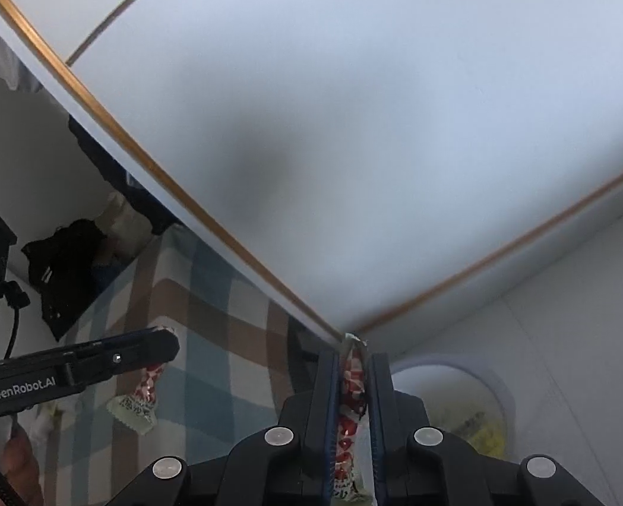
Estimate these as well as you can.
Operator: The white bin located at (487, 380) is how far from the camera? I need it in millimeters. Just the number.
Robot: 318
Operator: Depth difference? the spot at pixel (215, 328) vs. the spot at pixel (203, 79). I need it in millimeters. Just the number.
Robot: 139
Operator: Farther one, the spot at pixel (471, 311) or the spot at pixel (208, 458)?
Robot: spot at pixel (471, 311)
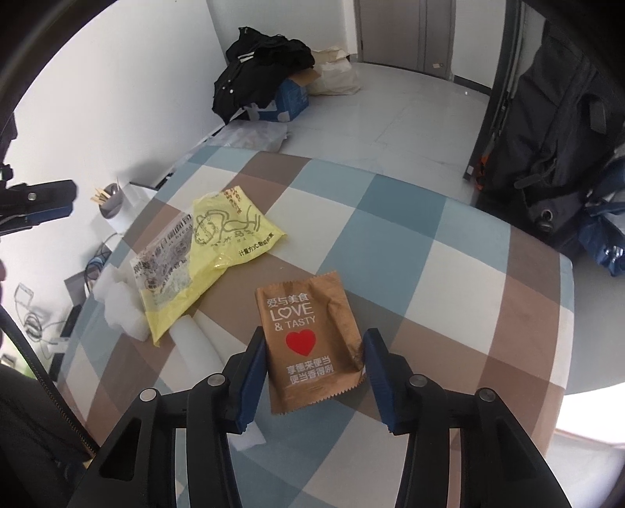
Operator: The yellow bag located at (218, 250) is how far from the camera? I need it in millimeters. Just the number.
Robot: 159
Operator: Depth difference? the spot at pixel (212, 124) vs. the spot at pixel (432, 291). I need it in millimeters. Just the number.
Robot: 791
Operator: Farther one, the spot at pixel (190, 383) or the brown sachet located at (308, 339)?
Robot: spot at pixel (190, 383)
